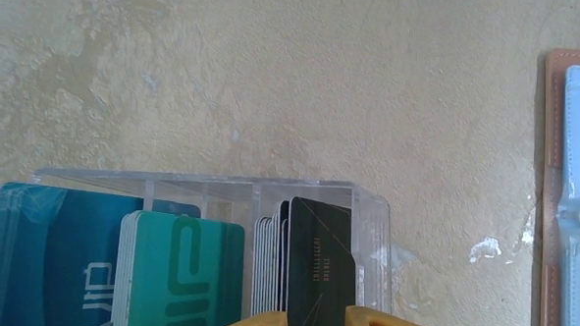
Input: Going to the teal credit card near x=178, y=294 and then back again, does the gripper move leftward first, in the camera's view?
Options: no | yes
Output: yes
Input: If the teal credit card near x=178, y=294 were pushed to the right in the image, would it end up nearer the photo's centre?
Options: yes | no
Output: yes
